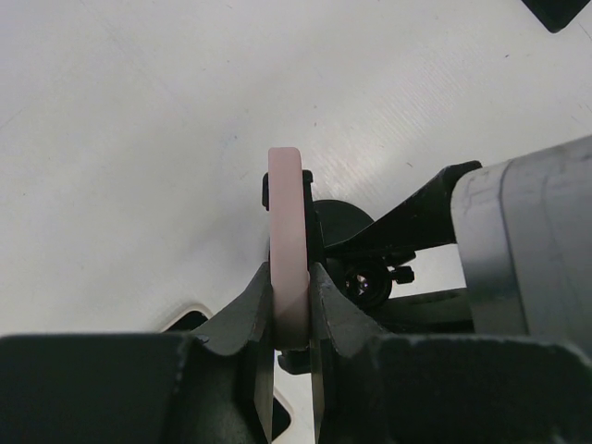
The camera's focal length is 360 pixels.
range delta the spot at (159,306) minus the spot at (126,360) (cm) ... 30.5
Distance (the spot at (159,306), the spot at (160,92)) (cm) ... 20.0
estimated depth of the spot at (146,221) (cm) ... 33.5
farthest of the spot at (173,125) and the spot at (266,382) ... spot at (173,125)
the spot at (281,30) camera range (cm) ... 34.7
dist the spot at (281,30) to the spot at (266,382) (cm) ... 34.6
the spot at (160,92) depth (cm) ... 33.5
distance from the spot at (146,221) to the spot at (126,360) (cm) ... 32.8
